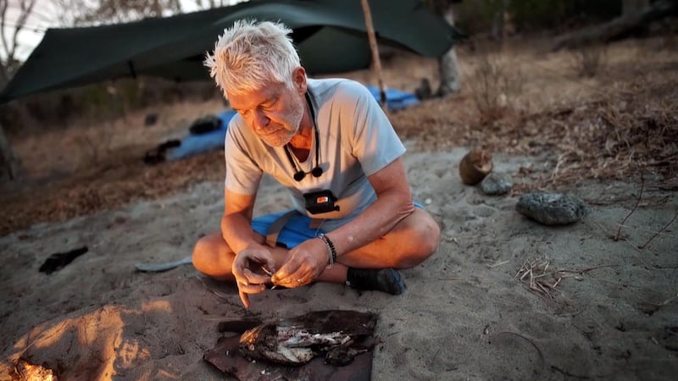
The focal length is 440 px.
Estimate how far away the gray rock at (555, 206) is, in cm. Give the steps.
Edge pixels: (515, 205), (588, 212)
Physical span: about 35.7 cm
Span in the image = sqrt((588 - 515)^2 + (212 - 205)^2) = 73 px
Depth = focal length * physical span / span in the image = 440 * 35.7 / 73 = 215.2 cm
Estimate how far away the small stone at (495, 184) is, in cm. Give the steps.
Edge pixels: (478, 185), (512, 185)
Physical span: about 21.3 cm
Span in the image = 512 - 478 = 34 px
Depth = focal length * physical span / span in the image = 440 * 21.3 / 34 = 275.6 cm
